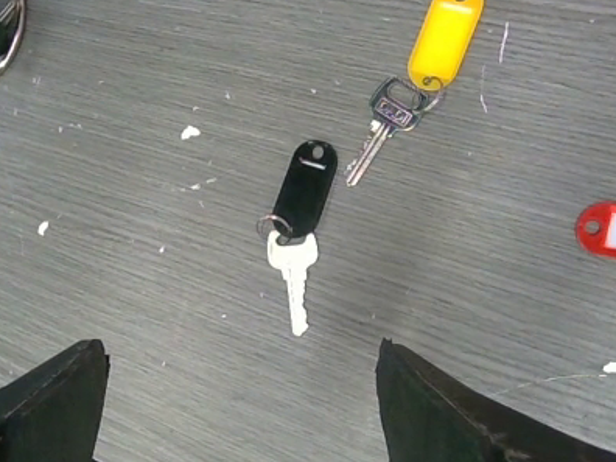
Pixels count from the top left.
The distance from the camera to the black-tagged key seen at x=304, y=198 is 29.5 centimetres.
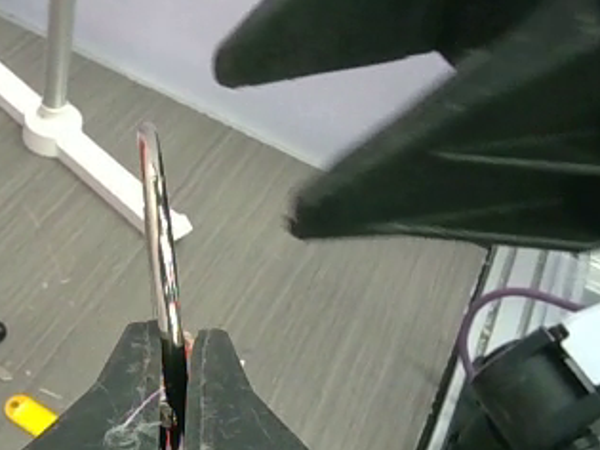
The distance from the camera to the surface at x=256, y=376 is 60.6 centimetres.
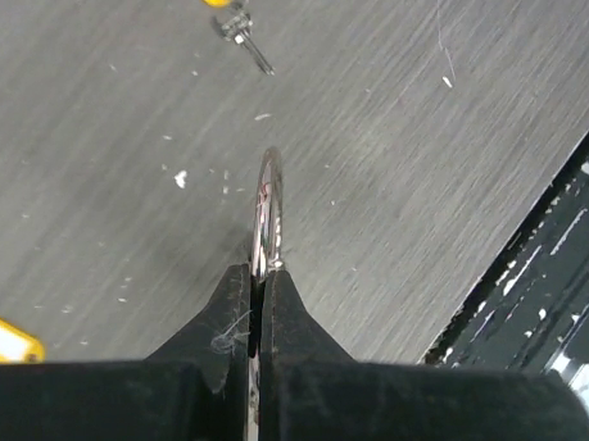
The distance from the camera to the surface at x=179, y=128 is 31.1 centimetres.
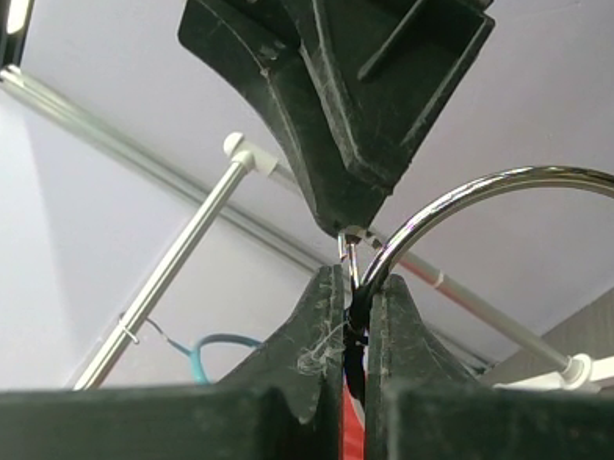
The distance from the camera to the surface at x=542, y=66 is 74.1 centimetres.
